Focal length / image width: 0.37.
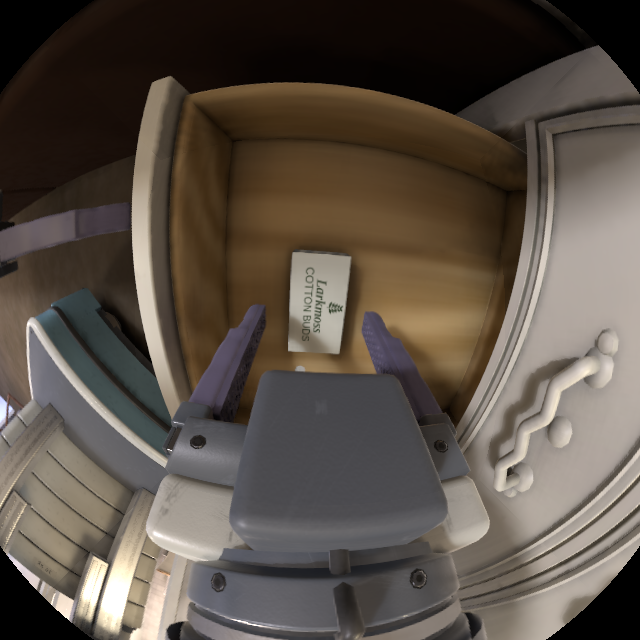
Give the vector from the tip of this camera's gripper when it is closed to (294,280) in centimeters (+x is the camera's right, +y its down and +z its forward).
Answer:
(-1.6, -2.9, 1.1)

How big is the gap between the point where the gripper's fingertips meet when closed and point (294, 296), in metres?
0.029

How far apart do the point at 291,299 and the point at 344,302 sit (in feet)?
0.138

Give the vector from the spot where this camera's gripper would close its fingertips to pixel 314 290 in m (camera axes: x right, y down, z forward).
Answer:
(-0.001, -0.022, 0.014)

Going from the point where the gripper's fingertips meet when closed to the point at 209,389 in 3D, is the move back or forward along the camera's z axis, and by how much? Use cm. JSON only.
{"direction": "back", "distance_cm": 8.7}

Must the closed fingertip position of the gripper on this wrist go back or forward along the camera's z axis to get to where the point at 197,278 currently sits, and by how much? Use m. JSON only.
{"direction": "back", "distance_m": 0.029}

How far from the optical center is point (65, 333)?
9.69 inches

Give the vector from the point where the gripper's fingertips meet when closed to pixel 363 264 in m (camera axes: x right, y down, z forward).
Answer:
(0.041, -0.047, 0.028)

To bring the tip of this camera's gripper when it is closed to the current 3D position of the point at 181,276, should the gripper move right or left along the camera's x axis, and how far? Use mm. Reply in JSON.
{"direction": "left", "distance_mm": 76}

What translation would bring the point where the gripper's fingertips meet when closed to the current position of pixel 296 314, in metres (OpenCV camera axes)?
(-0.015, -0.003, 0.022)

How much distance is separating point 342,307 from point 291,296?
4.2 cm

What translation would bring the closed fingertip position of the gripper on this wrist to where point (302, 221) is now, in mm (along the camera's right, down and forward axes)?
(-11, -80, 13)

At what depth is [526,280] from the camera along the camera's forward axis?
94 millimetres

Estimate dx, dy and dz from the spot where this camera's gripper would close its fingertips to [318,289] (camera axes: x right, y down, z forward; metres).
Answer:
(0.003, -0.023, 0.014)

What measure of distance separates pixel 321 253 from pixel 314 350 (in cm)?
8.2

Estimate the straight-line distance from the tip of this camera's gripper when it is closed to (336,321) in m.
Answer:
0.031

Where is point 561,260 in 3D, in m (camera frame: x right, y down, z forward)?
(0.115, -0.028, 0.067)

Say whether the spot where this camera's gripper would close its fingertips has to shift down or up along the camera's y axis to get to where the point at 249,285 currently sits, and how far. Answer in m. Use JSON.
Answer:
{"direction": "up", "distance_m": 0.029}

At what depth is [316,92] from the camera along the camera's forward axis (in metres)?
0.082

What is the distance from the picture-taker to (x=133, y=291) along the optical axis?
39.6 cm
